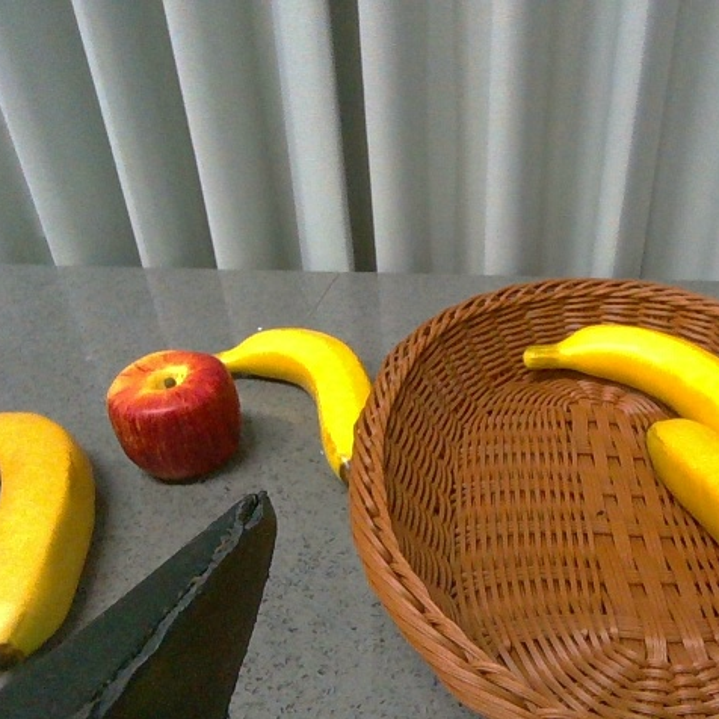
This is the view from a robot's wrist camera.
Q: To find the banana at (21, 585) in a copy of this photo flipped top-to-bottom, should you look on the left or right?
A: left
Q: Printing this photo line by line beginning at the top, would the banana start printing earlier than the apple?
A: no
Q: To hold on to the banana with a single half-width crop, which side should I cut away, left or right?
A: right
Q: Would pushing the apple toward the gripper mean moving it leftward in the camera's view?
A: no
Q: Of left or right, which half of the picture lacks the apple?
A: right
